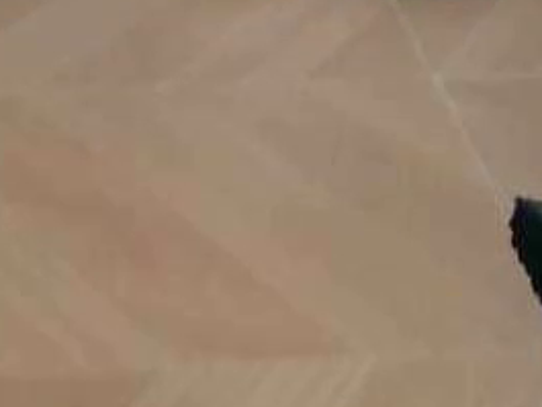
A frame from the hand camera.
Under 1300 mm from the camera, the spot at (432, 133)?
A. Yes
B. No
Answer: A
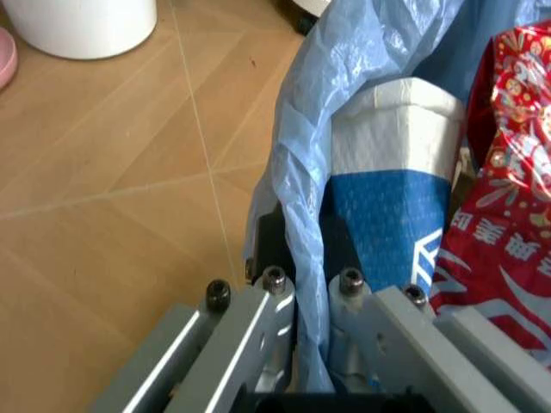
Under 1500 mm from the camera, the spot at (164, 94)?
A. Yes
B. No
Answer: A
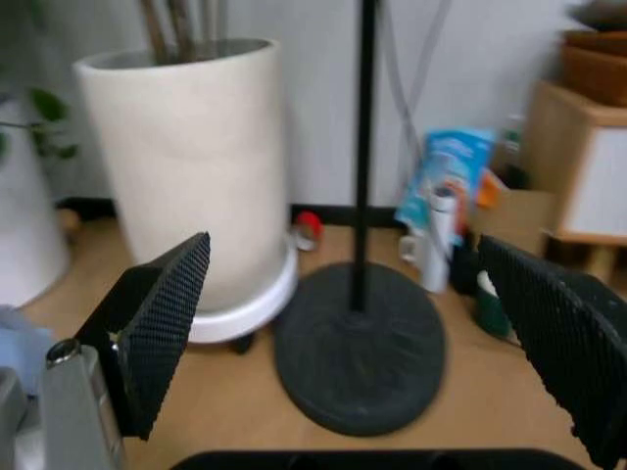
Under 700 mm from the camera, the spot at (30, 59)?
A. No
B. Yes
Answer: A
